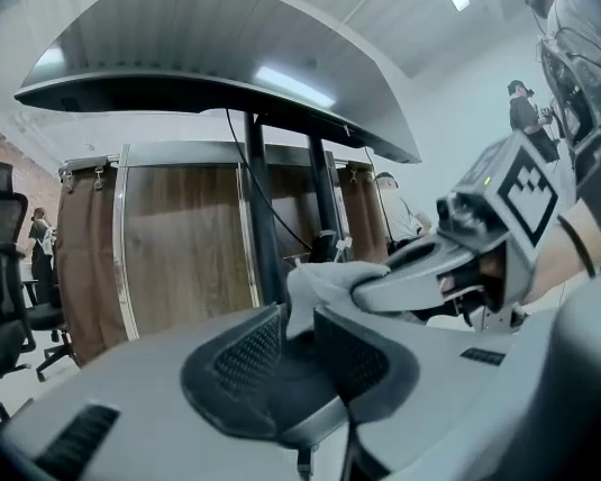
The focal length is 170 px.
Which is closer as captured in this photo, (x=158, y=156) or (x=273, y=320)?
(x=273, y=320)

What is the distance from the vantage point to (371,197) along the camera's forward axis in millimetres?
809

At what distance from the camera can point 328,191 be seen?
500 millimetres

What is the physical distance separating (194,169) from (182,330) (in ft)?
1.869

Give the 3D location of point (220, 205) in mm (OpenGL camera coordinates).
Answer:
(-258, 111, -506)

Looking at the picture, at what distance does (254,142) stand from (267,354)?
43.1cm

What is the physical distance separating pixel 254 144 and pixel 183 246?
0.360m

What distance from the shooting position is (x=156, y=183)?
41.2cm

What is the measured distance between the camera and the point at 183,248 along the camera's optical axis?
0.449 meters

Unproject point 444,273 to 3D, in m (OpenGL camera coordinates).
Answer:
(0.103, -0.027, -0.101)

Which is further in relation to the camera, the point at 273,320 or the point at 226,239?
the point at 226,239

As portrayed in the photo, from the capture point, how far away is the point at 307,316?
173mm

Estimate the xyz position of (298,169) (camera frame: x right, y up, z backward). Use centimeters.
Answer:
(-0.9, 28.8, -64.2)

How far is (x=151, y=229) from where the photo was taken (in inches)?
15.88

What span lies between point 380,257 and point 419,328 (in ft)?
2.751

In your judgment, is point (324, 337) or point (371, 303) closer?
point (324, 337)

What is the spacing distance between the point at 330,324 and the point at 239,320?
0.053 metres

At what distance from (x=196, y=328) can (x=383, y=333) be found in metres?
0.090

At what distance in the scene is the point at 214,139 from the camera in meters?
0.547

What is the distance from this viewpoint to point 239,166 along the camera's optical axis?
1.778 feet

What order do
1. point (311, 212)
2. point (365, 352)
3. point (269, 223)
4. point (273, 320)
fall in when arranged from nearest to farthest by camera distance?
point (365, 352), point (273, 320), point (269, 223), point (311, 212)

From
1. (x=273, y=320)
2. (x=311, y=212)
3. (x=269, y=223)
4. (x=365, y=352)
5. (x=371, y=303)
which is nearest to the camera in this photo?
(x=365, y=352)

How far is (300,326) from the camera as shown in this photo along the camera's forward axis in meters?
0.174
